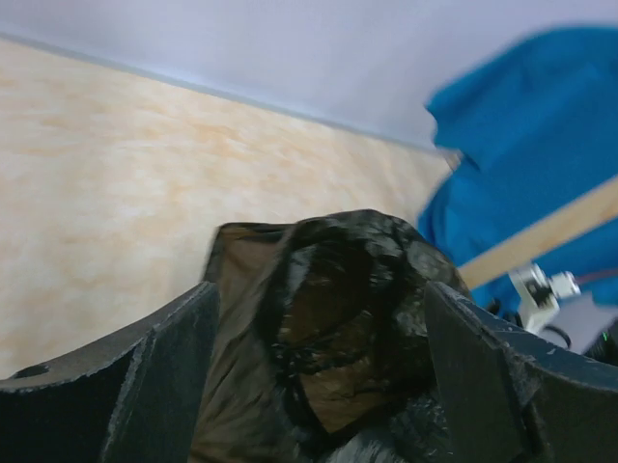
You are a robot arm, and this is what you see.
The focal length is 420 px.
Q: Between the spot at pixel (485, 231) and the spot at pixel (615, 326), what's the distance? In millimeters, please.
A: 356
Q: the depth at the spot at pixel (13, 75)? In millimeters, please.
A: 570
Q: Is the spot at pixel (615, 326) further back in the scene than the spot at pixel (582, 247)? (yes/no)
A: No
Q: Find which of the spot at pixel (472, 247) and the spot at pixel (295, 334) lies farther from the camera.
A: spot at pixel (472, 247)
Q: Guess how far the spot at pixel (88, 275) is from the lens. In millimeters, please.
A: 495
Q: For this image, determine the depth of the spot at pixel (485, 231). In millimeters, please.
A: 709
